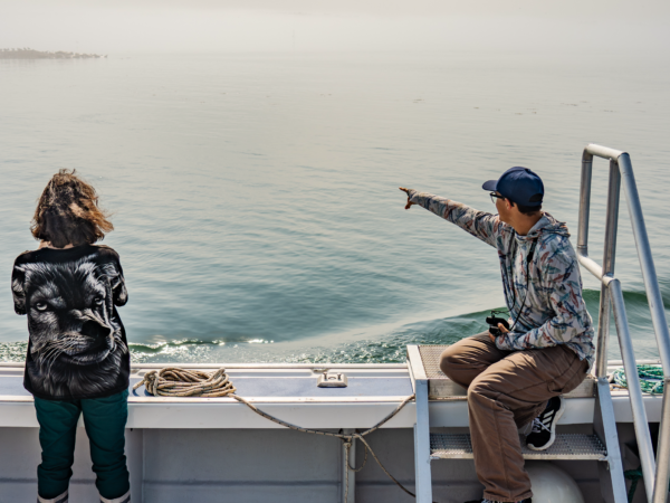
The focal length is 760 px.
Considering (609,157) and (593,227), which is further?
(593,227)

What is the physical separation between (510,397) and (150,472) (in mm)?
1590

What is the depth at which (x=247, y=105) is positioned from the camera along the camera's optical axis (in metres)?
38.3

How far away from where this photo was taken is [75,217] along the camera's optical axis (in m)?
2.50

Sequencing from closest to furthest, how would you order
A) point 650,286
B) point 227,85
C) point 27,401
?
point 650,286 → point 27,401 → point 227,85

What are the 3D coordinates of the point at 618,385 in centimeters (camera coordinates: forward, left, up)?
(319, -116, -55)

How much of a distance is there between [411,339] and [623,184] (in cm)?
606

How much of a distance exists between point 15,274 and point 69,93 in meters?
48.5

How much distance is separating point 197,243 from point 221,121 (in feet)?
61.7

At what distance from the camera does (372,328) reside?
29.7ft

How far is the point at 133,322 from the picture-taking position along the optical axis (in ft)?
30.2

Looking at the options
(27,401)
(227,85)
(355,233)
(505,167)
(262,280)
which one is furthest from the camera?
(227,85)

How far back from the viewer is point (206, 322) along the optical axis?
30.3 ft

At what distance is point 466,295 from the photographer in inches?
413

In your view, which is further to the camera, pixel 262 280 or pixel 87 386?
pixel 262 280

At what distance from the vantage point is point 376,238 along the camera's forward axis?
13.8 meters

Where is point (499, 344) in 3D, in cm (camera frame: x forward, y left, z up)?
(283, -60, -34)

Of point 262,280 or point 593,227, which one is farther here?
point 593,227

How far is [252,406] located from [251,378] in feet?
1.30

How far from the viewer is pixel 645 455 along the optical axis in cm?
246

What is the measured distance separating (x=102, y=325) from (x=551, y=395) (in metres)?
1.59

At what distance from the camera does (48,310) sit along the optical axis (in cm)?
253

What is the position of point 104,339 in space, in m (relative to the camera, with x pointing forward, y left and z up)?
(2.62, 0.80, -0.31)
